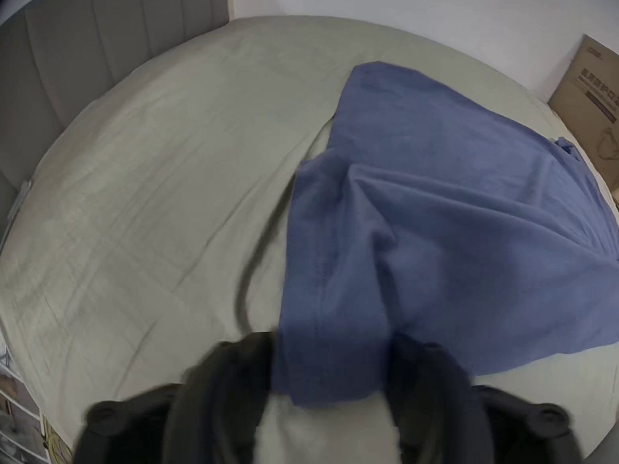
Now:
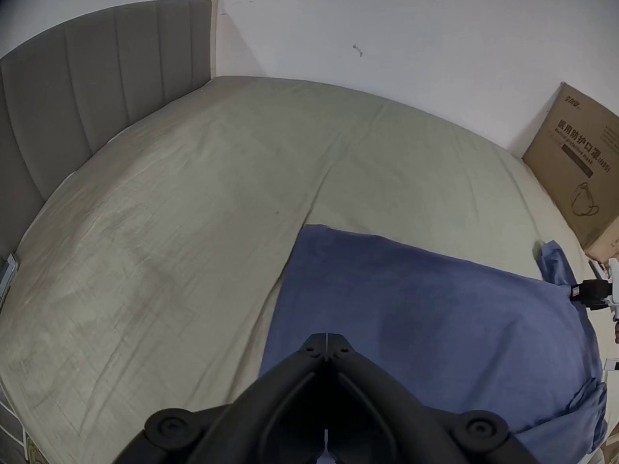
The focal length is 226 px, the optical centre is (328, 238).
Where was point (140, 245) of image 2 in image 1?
[175, 111]
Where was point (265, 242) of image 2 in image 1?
[314, 95]
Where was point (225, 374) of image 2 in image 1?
[272, 194]
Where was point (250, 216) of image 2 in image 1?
[296, 82]
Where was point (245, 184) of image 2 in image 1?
[286, 66]
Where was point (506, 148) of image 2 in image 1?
[532, 91]
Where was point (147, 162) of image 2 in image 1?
[178, 67]
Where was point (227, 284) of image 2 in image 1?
[276, 121]
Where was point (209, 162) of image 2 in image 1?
[245, 58]
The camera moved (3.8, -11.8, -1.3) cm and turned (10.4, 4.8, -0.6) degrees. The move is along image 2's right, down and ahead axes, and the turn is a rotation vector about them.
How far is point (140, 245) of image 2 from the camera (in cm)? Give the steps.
Match in image 1: (175, 111)
Lens distortion: too large to triangulate
Depth ≈ 21.0 cm
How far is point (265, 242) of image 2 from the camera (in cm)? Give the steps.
Match in image 1: (314, 95)
Lens distortion: too large to triangulate
Depth ≈ 24.8 cm
